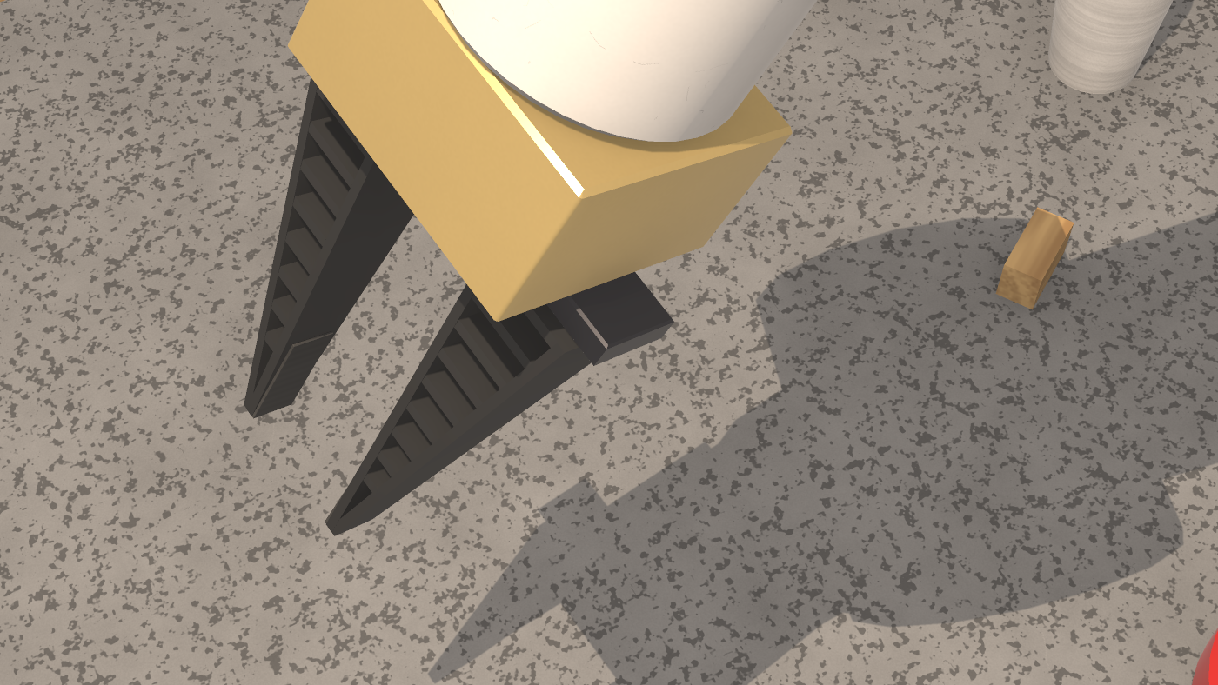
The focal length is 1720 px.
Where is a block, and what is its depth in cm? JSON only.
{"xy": [1034, 258], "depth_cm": 81.6}
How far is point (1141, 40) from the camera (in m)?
0.869
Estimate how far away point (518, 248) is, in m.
0.281
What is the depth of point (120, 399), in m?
0.808
